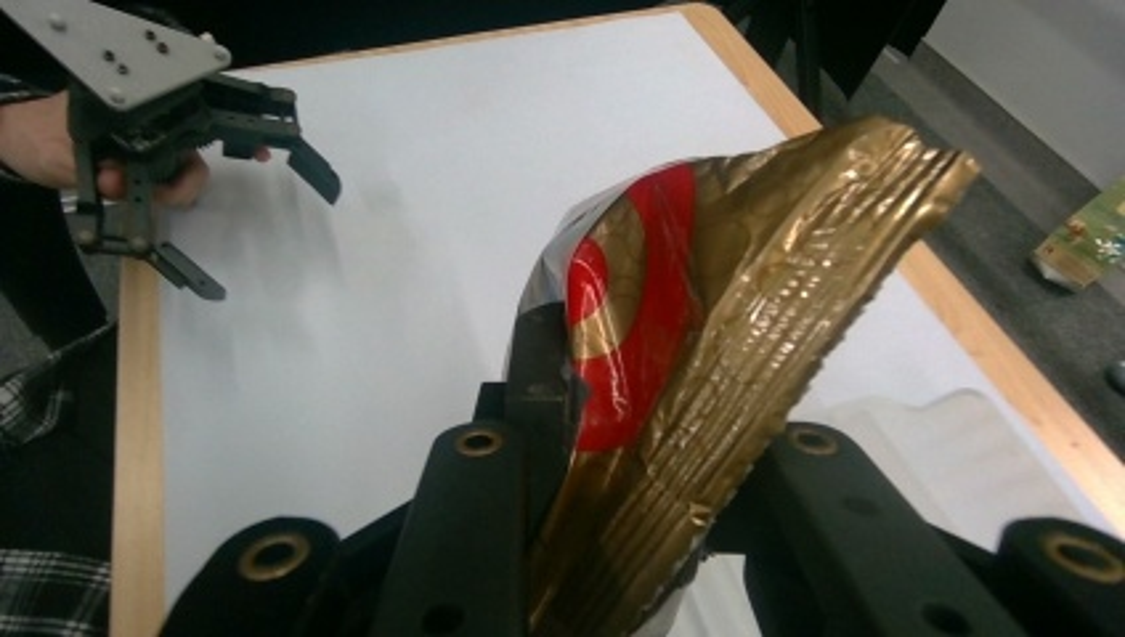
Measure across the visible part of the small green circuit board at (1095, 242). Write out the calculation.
Real size ~ 12.0 cm
Edge pixels: (1072, 213), (1112, 263)
Size in the image = sqrt((1112 - 1072)**2 + (263 - 213)**2) = 64 px
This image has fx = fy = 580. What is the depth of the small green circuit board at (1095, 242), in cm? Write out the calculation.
Distance = focal length * real size / size in the image = 580 * 12.0 / 64 = 108.8 cm
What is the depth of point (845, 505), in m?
0.07
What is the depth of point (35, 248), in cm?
48.2
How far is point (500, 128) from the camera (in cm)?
48.1
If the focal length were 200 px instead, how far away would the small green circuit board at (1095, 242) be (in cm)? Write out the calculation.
Distance = focal length * real size / size in the image = 200 * 12.0 / 64 = 37.5 cm
